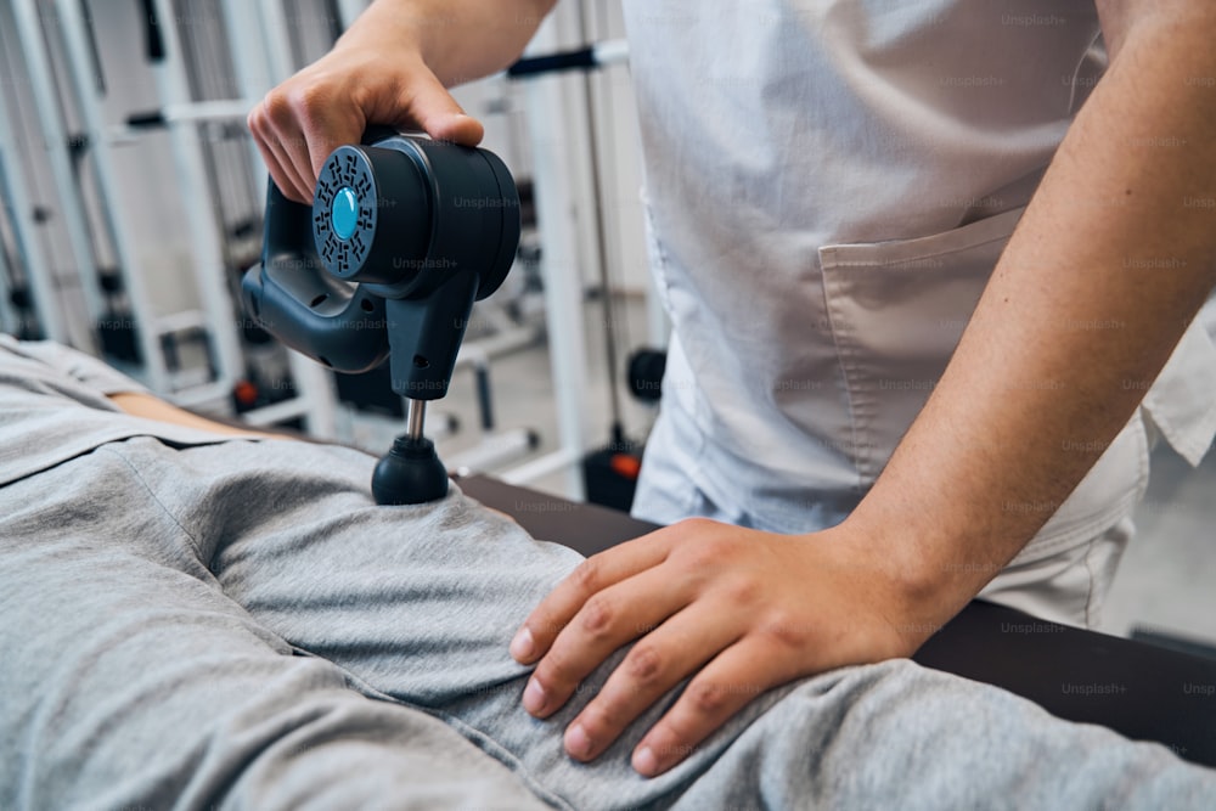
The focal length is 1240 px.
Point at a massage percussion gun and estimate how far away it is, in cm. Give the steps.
Pixel: (388, 276)
Endpoints: (377, 502), (403, 138)
Size in the image = sqrt((403 - 377)**2 + (502 - 138)**2) = 365 px
True size ~ 21.1 cm
Depth = focal length * true size / size in the image = 1240 * 21.1 / 365 = 71.7 cm
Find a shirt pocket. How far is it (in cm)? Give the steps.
Pixel: (904, 322)
Endpoints: (857, 471), (943, 232)
Size in the image = sqrt((943 - 857)**2 + (471 - 232)**2) = 254 px
True size ~ 16.2 cm
Depth = focal length * true size / size in the image = 1240 * 16.2 / 254 = 79.1 cm
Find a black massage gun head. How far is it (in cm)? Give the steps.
Pixel: (415, 215)
Endpoints: (313, 210), (517, 220)
Size in the image = sqrt((517 - 313)**2 + (220 - 210)**2) = 204 px
True size ~ 11.3 cm
Depth = focal length * true size / size in the image = 1240 * 11.3 / 204 = 68.7 cm
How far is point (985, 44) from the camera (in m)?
0.720
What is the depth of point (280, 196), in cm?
85.6
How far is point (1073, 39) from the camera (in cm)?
71.7
